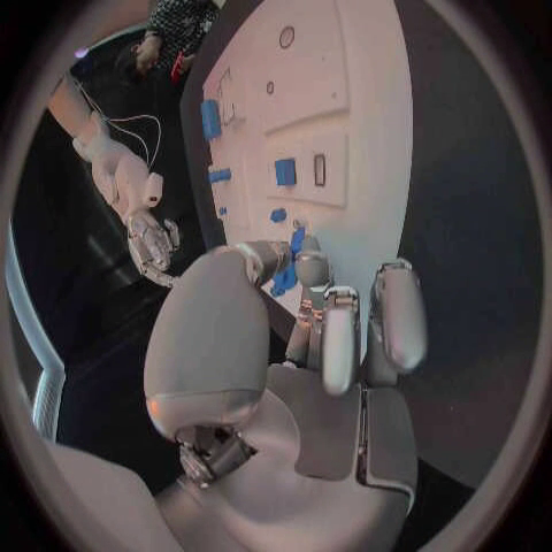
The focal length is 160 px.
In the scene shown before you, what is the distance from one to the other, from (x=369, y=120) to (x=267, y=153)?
0.128 meters

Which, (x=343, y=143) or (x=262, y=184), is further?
(x=262, y=184)

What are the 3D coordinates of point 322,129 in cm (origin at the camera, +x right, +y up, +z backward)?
(4.0, 10.7, -11.5)

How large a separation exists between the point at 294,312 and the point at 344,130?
224 mm

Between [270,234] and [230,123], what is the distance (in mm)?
152

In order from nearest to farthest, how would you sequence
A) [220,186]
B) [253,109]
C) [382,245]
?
[382,245] < [253,109] < [220,186]

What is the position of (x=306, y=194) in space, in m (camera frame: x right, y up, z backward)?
(0.029, 0.067, -0.153)

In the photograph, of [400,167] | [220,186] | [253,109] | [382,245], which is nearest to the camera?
[400,167]

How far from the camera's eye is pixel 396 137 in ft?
0.251

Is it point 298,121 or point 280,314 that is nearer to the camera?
point 298,121

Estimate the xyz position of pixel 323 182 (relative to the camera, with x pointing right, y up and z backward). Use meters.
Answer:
(0.042, 0.070, -0.132)

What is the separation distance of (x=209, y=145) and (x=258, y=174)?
211 millimetres

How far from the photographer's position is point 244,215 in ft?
0.908

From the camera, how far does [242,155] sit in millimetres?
218

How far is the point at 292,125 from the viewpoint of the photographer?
135 mm

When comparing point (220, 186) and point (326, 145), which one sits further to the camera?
point (220, 186)

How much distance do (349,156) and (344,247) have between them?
0.070m

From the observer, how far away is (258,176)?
0.207m

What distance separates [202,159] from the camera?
36.9 cm

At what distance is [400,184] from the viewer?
8.8 cm

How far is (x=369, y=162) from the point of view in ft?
0.325

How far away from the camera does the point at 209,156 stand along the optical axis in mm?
326

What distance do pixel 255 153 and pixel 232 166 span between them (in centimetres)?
7.8
